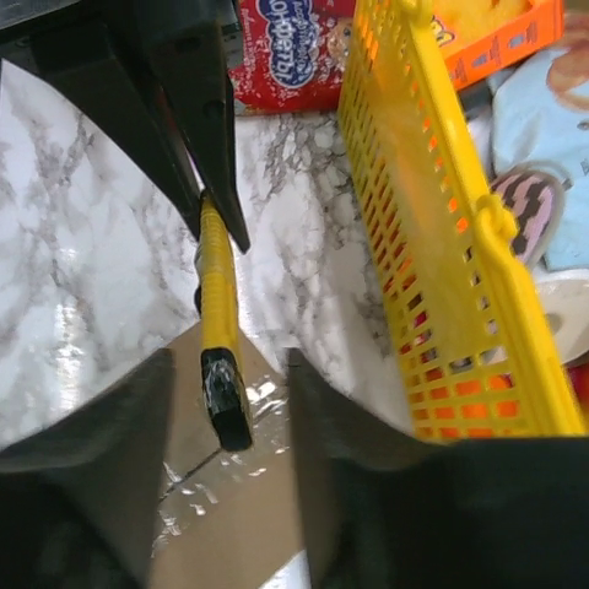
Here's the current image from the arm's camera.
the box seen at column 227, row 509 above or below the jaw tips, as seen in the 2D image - below
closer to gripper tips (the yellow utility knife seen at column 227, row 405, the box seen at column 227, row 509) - the yellow utility knife
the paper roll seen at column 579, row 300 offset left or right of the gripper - right 24.4 cm
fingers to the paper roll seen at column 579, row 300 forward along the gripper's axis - 13.6 cm
